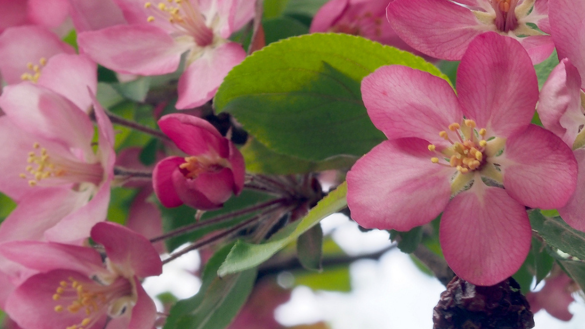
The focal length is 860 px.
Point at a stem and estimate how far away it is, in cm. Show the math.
Location: (215, 220)
Opposite edges: (151, 240), (280, 200)
Apparent span = √((280 - 151)² + (240 - 200)²) = 135 px
Physical span ≈ 2.5 cm
Distance from the camera = focal length × physical span / apparent span = 860 × 2.5 / 135 = 15.9 cm
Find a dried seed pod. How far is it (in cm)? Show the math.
Location: (482, 321)
Opposite edges: (434, 324), (531, 317)
Apparent span = √((531 - 434)² + (324 - 317)²) = 97 px
Physical span ≈ 1.6 cm
Distance from the camera = focal length × physical span / apparent span = 860 × 1.6 / 97 = 14.2 cm
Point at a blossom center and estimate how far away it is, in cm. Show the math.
Location: (58, 168)
Opposite edges: (26, 162), (102, 174)
Apparent span = √((102 - 26)² + (174 - 162)²) = 77 px
Physical span ≈ 1.5 cm
Distance from the camera = focal length × physical span / apparent span = 860 × 1.5 / 77 = 16.8 cm
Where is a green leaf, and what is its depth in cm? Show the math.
Location: (310, 93)
Opposite edges: (217, 110), (440, 73)
Apparent span = √((440 - 217)² + (110 - 73)²) = 226 px
Physical span ≈ 3.9 cm
Distance from the camera = focal length × physical span / apparent span = 860 × 3.9 / 226 = 14.8 cm
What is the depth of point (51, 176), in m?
0.17
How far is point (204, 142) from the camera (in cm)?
14.5
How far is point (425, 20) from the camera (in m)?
0.14
